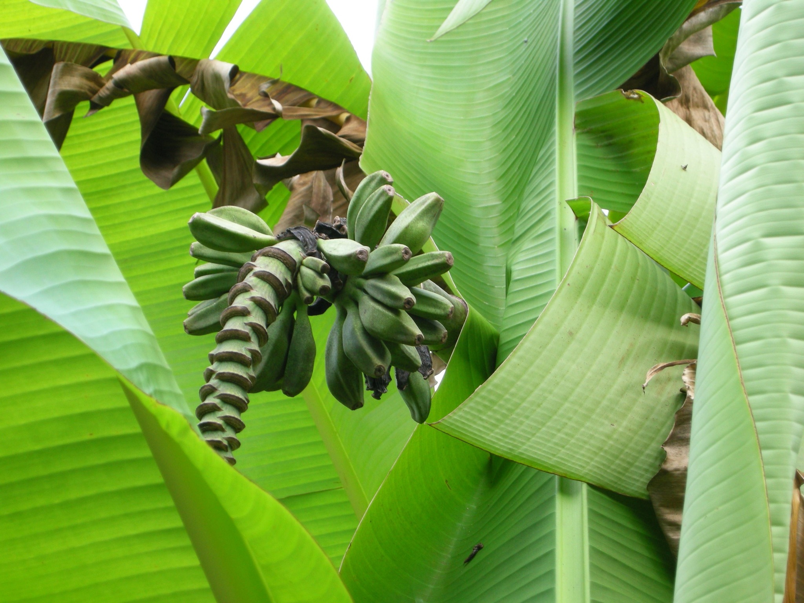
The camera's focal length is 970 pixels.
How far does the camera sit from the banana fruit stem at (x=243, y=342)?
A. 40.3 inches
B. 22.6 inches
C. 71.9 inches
A. 40.3 inches
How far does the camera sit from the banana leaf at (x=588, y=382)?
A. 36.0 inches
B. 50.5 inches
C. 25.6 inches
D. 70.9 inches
B. 50.5 inches
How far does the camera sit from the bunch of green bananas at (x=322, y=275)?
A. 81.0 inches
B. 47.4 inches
B. 47.4 inches
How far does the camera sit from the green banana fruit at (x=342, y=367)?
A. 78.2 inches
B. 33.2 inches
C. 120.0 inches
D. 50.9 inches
D. 50.9 inches
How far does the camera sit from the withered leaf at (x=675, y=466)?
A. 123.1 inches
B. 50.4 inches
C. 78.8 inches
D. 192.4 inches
B. 50.4 inches
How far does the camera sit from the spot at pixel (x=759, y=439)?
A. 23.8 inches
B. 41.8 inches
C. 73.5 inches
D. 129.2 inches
B. 41.8 inches
